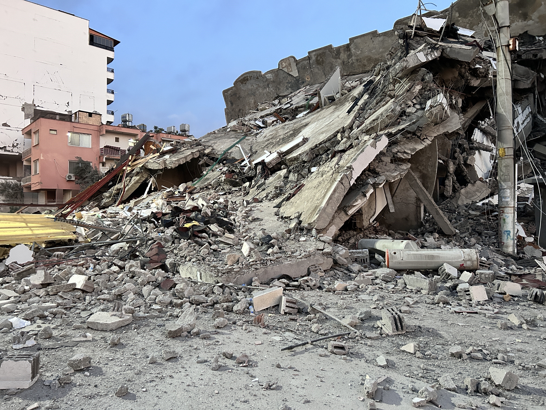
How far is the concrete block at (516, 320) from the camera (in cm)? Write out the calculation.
Opposite edges: (510, 313), (523, 324)
Physical size ≈ 16.9 cm
Size in the image = √((523 − 510)² + (324 − 313)²) = 17 px
Focal length ≈ 360 px
Depth = focal length × physical size / size in the image = 360 × 16.9 / 17 = 357.9 cm
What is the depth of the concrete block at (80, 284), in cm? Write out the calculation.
Opposite edges: (68, 280), (93, 288)
Physical size ≈ 30.7 cm
Size in the image = √((93 − 68)² + (288 − 280)²) = 26 px
Depth = focal length × physical size / size in the image = 360 × 30.7 / 26 = 425.1 cm
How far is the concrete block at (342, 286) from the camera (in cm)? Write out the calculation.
Opposite edges: (334, 285), (347, 285)
Physical size ≈ 17.9 cm
Size in the image = 347 − 334 = 13 px
Depth = focal length × physical size / size in the image = 360 × 17.9 / 13 = 495.7 cm
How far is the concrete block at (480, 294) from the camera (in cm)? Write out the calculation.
Opposite edges: (469, 293), (486, 293)
Physical size ≈ 20.8 cm
Size in the image = 486 − 469 = 17 px
Depth = focal length × physical size / size in the image = 360 × 20.8 / 17 = 440.5 cm
